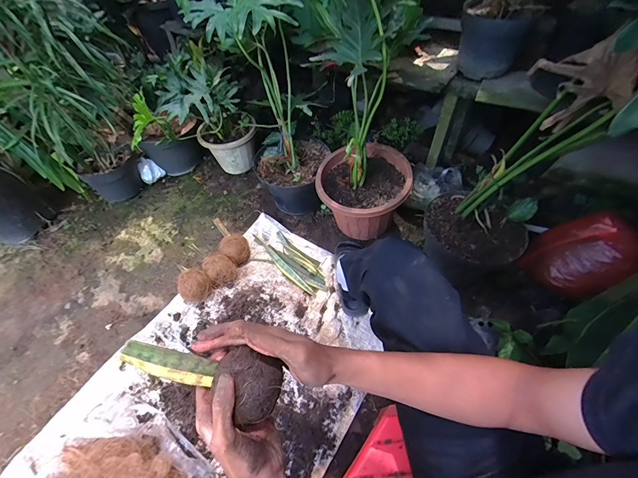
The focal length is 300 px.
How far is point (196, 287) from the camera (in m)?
0.88
